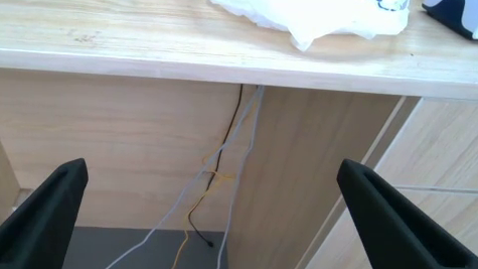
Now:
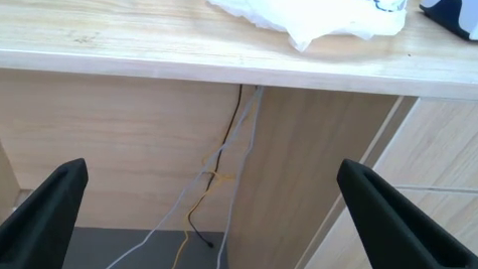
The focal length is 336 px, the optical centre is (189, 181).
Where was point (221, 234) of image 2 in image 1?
[222, 233]
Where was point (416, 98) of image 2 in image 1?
[418, 98]
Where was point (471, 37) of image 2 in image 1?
[474, 37]
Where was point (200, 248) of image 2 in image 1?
[200, 247]
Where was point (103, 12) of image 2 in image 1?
[103, 11]
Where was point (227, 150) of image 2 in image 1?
[228, 150]
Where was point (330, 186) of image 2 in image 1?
[331, 187]
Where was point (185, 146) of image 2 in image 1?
[185, 146]
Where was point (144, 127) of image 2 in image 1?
[144, 126]
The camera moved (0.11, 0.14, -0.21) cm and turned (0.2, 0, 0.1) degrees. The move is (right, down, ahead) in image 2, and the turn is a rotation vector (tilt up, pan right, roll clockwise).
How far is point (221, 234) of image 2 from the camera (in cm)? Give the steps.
In image 1: (222, 233)
Lens distortion: small
With the camera's turn undone = (222, 233) rotated by (-0.2, 0, -0.1) degrees = (222, 234)
Disparity in x = 222 - 221 = 1 px, too small to triangulate
Depth ~ 128.9 cm
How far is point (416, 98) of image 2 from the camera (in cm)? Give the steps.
In image 1: (418, 98)
Lens distortion: small
With the camera's turn undone = (418, 98) rotated by (-0.2, 0, -0.1) degrees = (418, 99)
Disparity in x = 418 - 416 = 2 px, too small to triangulate
Depth ~ 32.3 cm
